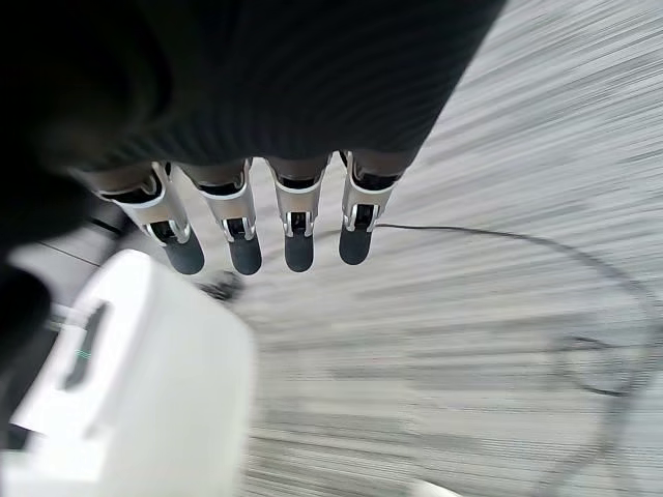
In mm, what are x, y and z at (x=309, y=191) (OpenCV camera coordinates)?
(-3, -30, 131)

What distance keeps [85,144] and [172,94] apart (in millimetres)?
17

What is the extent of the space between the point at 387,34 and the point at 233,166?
6.0cm

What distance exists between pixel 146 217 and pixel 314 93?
0.243 ft

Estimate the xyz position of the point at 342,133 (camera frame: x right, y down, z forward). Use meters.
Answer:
(0.006, -0.029, 0.071)

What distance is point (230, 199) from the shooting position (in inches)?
5.18

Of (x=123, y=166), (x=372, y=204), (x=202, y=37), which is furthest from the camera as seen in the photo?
(x=372, y=204)

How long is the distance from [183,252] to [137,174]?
0.231 ft

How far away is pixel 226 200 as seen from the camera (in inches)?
5.18

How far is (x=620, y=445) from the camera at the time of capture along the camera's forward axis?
298 millimetres

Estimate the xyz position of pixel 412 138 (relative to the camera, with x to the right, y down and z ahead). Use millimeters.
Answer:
(23, -30, 79)

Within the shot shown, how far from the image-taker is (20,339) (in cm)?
10.6

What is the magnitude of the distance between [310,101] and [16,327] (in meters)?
0.114

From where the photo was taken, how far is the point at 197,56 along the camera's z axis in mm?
47

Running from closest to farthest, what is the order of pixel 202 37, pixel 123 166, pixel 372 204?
1. pixel 202 37
2. pixel 123 166
3. pixel 372 204

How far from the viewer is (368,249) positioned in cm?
16.3

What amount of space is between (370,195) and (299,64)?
0.072m

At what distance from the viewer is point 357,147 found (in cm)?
7.8

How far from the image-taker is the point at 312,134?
7.0 centimetres

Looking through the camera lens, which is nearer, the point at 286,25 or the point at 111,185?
the point at 286,25

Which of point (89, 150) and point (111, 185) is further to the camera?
point (111, 185)

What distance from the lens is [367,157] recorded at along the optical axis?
0.091m

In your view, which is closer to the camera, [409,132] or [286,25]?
[286,25]
